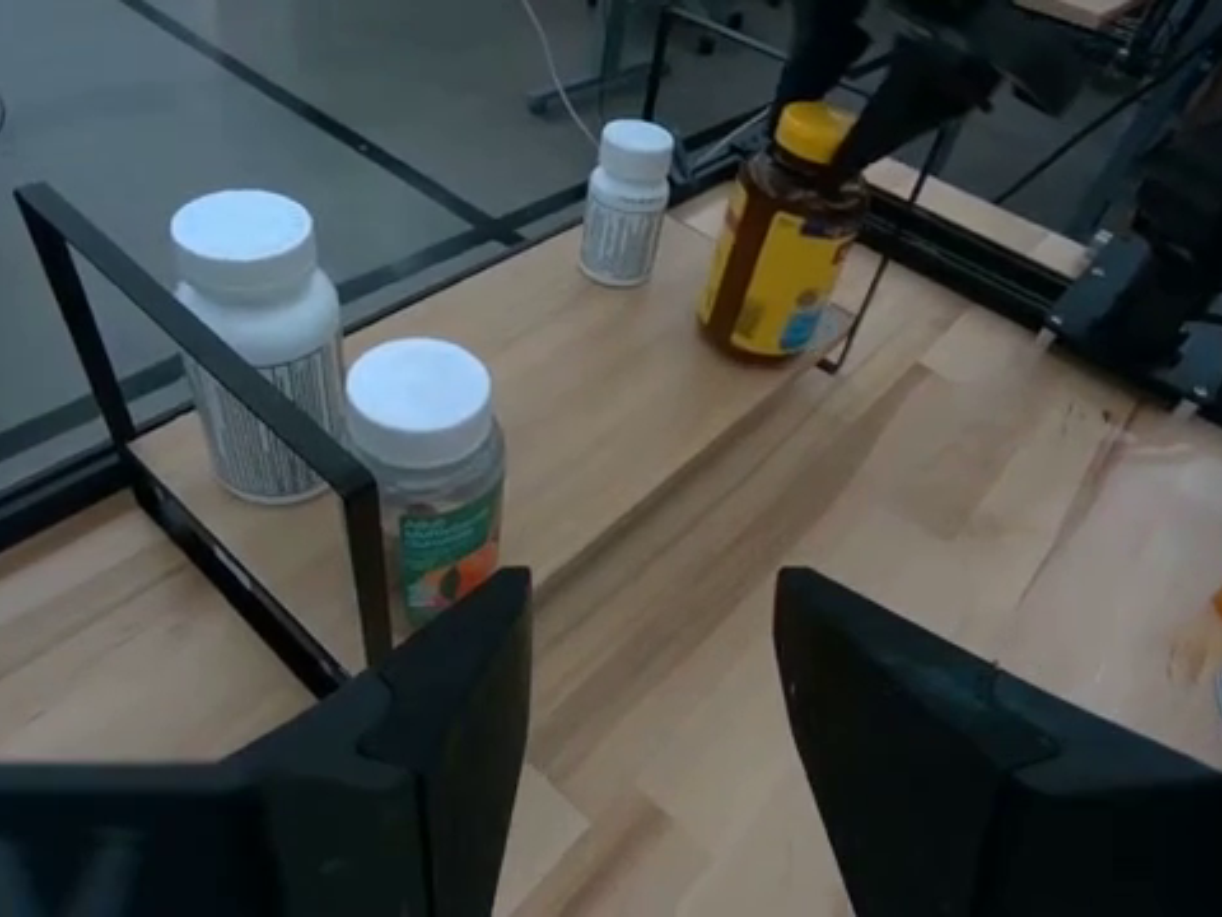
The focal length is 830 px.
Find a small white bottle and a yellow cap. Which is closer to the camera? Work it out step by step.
Small white bottle: pixel (625, 207), depth: about 50.3 cm
Yellow cap: pixel (813, 128), depth: about 41.7 cm
Compare the depths: 41.7 < 50.3
Closer: yellow cap
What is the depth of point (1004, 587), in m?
0.476
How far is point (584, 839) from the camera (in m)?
0.346
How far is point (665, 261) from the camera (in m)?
0.578
